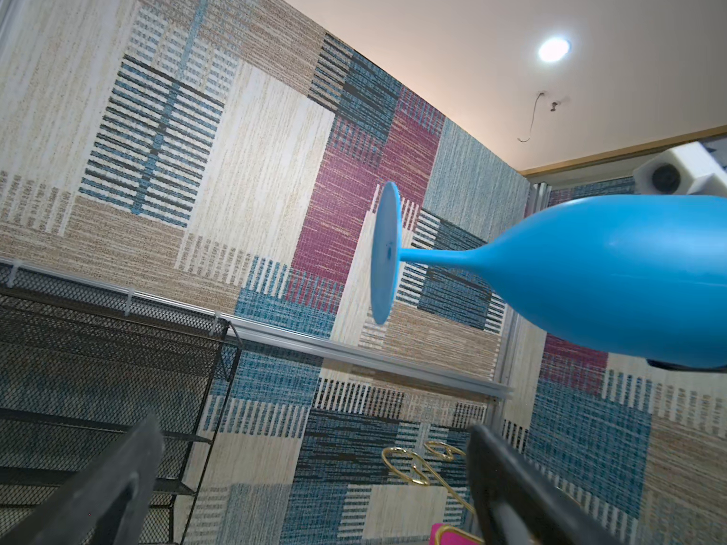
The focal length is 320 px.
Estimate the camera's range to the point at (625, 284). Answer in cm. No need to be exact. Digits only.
17
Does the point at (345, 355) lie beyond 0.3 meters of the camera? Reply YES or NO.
YES
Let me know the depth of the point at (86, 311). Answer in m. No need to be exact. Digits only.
0.40
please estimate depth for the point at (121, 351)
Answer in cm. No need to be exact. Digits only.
43
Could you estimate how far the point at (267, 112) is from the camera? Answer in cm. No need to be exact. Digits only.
55
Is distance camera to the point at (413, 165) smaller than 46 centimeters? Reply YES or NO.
NO
